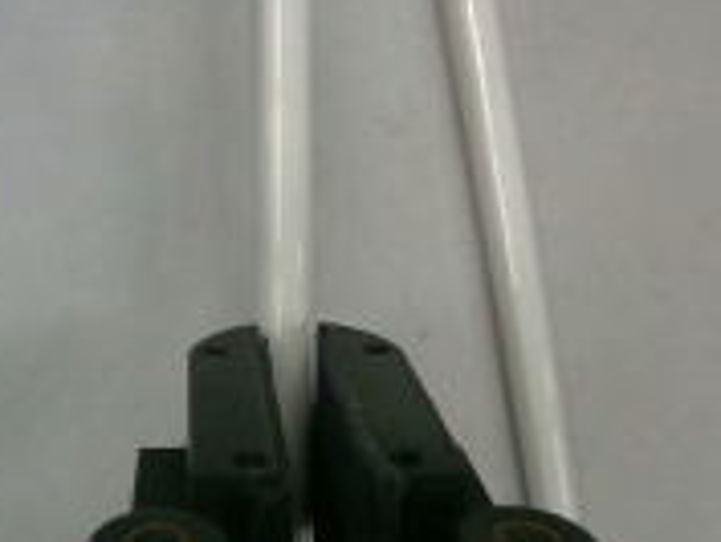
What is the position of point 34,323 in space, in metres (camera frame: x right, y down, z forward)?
(-0.045, 0.007, 0.117)

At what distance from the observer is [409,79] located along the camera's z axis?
14.2 centimetres

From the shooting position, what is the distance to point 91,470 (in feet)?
0.380

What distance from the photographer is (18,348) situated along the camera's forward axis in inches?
4.57

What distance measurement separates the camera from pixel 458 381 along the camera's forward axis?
13.5 cm

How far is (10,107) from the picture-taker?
122 millimetres

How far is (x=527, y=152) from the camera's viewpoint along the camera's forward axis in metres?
0.145

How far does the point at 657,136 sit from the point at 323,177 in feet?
0.184

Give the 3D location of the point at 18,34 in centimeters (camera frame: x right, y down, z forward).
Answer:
(-5.0, -3.4, 12.4)

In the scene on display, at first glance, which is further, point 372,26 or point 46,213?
point 372,26

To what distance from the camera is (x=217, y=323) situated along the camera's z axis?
0.412ft

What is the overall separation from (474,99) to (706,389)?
0.190 feet

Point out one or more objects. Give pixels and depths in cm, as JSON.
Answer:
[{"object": "white chopstick", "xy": [283, 116], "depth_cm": 12.5}]

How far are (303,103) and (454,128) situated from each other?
26 millimetres

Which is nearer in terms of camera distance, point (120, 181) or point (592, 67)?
point (120, 181)

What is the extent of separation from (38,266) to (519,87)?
8.0 cm

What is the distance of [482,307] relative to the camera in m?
0.138
